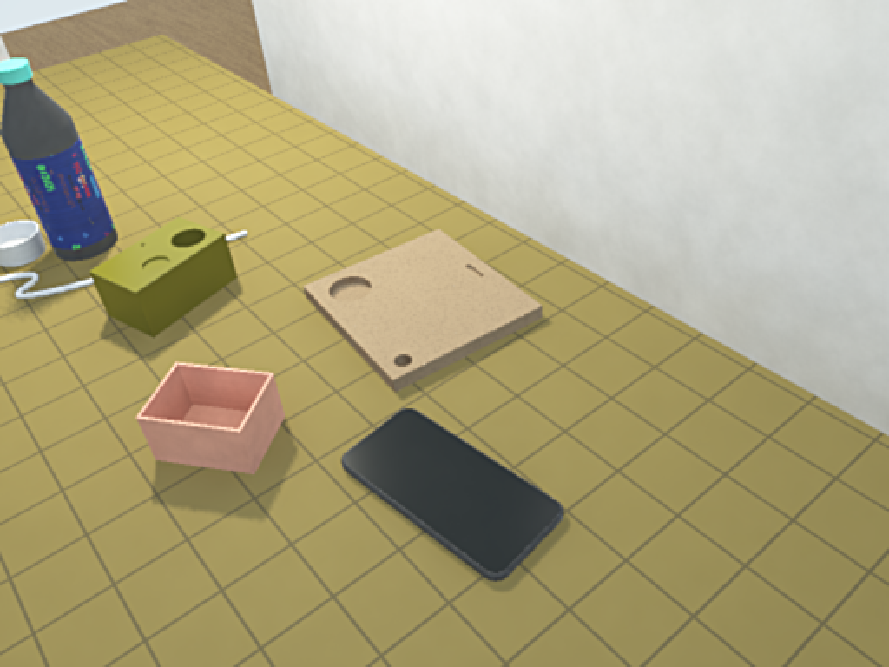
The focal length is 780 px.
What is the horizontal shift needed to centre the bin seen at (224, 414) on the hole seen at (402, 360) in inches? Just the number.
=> 6.2
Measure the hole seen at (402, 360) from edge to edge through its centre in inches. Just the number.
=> 0.6
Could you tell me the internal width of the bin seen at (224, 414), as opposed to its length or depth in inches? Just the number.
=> 2.3
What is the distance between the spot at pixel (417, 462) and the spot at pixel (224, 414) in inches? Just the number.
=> 6.8
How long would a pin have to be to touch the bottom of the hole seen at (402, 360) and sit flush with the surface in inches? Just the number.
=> 0.4
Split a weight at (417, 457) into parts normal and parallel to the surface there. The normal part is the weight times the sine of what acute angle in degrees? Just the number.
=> 90
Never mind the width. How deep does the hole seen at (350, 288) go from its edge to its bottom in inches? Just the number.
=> 0.3
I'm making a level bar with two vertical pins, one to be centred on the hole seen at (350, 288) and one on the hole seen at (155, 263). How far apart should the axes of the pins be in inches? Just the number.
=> 6.9
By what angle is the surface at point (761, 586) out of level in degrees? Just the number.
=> 0
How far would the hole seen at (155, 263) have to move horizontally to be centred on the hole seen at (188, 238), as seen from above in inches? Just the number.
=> 1.8
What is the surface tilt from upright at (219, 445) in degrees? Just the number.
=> 0
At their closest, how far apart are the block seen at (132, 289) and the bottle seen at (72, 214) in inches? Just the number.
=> 3.8
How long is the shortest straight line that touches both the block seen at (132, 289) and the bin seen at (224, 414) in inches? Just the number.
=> 4.3
